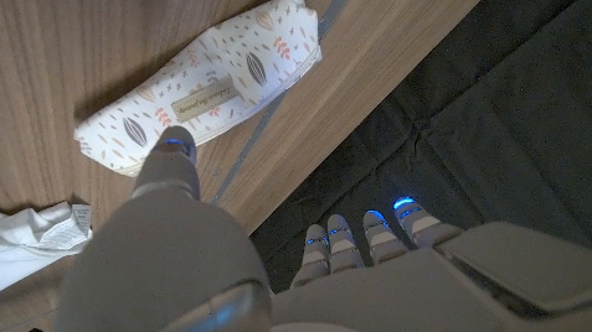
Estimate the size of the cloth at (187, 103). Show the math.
True size ≈ 18.9 cm
Edges: (105, 165), (313, 10)
Size in the image = sqrt((313 - 105)^2 + (165 - 10)^2) = 259 px
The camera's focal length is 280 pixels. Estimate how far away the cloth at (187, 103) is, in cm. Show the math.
Depth = focal length * true size / size in the image = 280 * 18.9 / 259 = 20.4 cm
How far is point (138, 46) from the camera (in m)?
0.197
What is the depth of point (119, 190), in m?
0.326
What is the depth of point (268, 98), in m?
0.216
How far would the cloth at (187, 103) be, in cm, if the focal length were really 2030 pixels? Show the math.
Depth = focal length * true size / size in the image = 2030 * 18.9 / 259 = 148.1 cm
